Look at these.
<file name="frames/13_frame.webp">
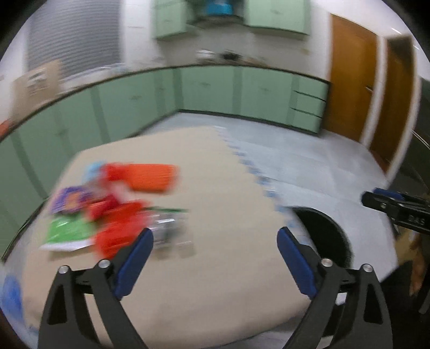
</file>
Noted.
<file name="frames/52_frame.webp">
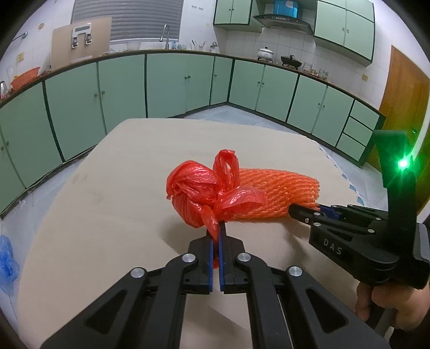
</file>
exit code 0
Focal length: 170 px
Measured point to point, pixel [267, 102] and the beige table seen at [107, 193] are two thousand one hundred eighty-nine millimetres apart.
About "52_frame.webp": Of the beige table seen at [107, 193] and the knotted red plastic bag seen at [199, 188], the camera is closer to the knotted red plastic bag.
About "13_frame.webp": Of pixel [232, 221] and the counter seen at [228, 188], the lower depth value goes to pixel [232, 221].
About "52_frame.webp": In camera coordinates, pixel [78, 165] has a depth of nine hundred fifty-three millimetres.
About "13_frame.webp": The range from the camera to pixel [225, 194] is three hundred three millimetres.
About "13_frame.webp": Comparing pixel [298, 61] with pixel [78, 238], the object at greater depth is pixel [298, 61].
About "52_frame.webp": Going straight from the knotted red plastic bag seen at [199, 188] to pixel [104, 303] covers one hundred three millimetres.
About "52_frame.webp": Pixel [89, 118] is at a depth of nine hundred twenty-four millimetres.
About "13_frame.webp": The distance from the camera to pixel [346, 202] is nine hundred thirty-two millimetres.
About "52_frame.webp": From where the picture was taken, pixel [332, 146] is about one thousand six hundred twenty-six millimetres away.
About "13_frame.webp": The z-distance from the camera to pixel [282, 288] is one hundred seventy-one millimetres.
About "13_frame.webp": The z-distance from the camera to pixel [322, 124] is one thousand six hundred sixty-nine millimetres.
